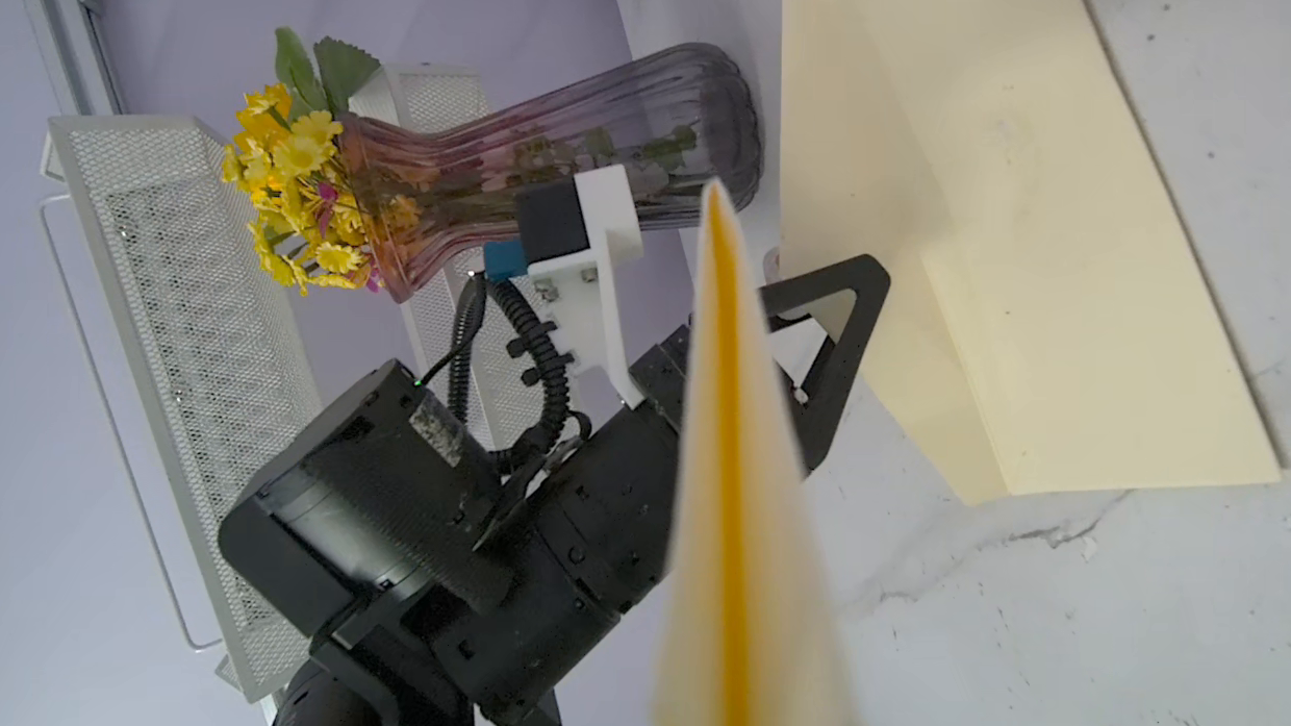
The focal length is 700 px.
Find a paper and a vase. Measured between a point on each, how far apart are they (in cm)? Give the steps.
Paper: at (965, 152), depth ≈ 25.6 cm
Vase: at (659, 117), depth ≈ 40.1 cm
Gap in the image plane ≈ 13.9 cm
Depth gap = 40.1 - 25.6 = 14.5 cm
Distance = sqrt(gap in the image plane^2 + depth gap^2) = sqrt(13.9^2 + 14.5^2) = 20.1 cm
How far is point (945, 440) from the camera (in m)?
0.291
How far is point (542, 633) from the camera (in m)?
0.234
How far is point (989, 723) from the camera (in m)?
0.351
